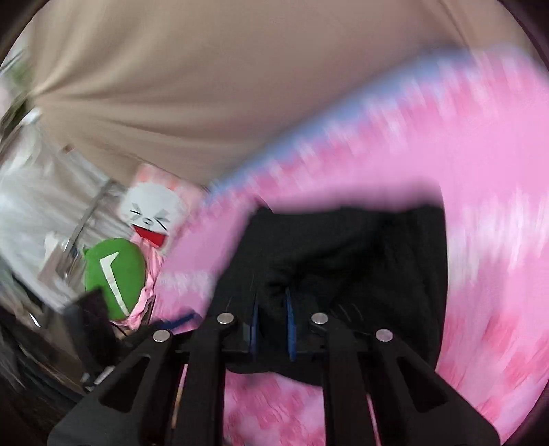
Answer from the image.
Which one is closer up, the spot at (x=176, y=342) or the spot at (x=116, y=309)? Answer: the spot at (x=176, y=342)
Nearer to camera: the spot at (x=238, y=106), or the spot at (x=175, y=190)? Answer: the spot at (x=238, y=106)
how far away is the spot at (x=142, y=227) from the camera in this shot Answer: 31.7 inches
Depth estimate for the spot at (x=191, y=202), please. Answer: 33.8 inches
camera to the spot at (x=149, y=199) distance pls Answer: 31.0 inches
